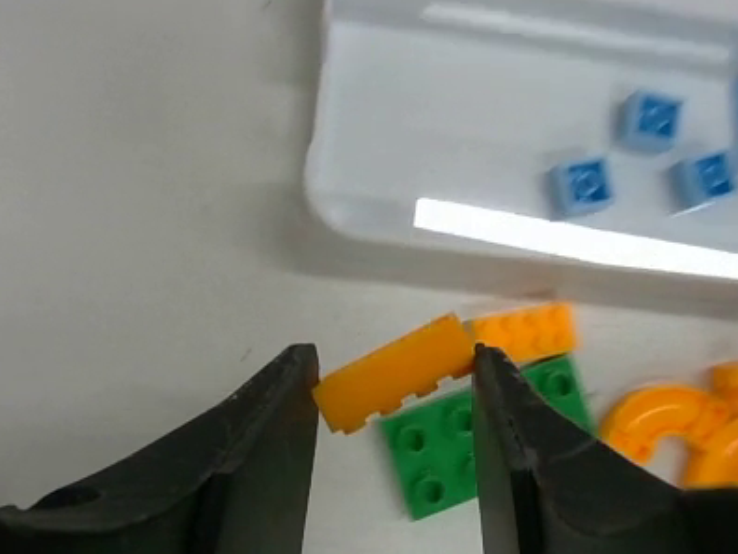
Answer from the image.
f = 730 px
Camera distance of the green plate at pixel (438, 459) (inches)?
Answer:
Relative to the camera, the green plate at pixel (438, 459) sits at a depth of 8.5 inches.
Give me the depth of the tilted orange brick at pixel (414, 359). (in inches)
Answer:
Relative to the camera, the tilted orange brick at pixel (414, 359) sits at a depth of 5.9 inches.
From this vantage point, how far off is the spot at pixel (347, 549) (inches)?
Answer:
Seen from the camera, the spot at pixel (347, 549) lies at a depth of 8.7 inches.
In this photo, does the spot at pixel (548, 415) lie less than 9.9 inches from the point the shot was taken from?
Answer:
Yes
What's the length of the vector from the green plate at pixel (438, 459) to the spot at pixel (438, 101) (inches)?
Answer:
Between the green plate at pixel (438, 459) and the spot at pixel (438, 101), the distance is 4.4 inches.
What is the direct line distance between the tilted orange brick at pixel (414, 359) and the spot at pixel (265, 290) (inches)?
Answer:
Measured point to point, the tilted orange brick at pixel (414, 359) and the spot at pixel (265, 290) are 3.5 inches apart.
